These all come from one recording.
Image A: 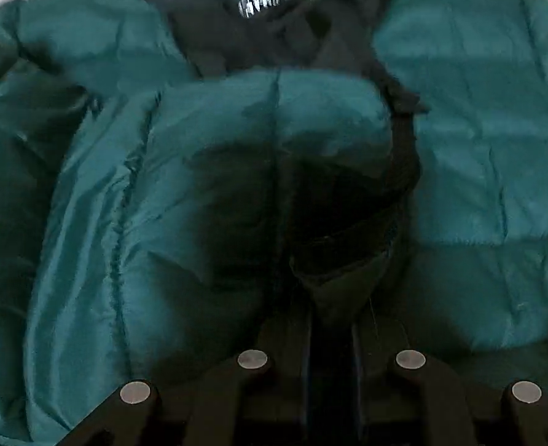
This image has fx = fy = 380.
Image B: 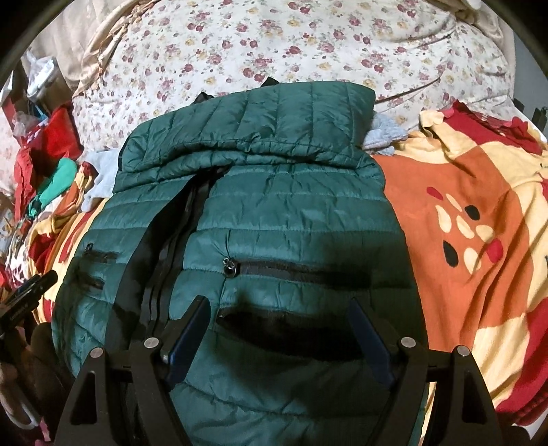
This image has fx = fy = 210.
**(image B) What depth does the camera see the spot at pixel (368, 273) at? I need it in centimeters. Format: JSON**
{"result_cm": 15.0}

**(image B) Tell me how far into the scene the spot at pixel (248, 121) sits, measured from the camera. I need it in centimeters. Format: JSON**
{"result_cm": 24.3}

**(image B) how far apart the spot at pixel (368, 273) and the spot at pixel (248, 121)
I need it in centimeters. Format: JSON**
{"result_cm": 23.3}

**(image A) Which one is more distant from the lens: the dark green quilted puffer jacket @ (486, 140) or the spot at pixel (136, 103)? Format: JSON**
{"result": "dark green quilted puffer jacket @ (486, 140)"}

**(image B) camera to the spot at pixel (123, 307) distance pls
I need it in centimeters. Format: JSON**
{"result_cm": 15.6}

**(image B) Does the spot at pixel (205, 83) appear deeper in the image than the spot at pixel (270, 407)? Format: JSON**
{"result": true}

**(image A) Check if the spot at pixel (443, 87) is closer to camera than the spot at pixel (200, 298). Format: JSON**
{"result": false}

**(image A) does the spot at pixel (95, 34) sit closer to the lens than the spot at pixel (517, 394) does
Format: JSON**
{"result": false}

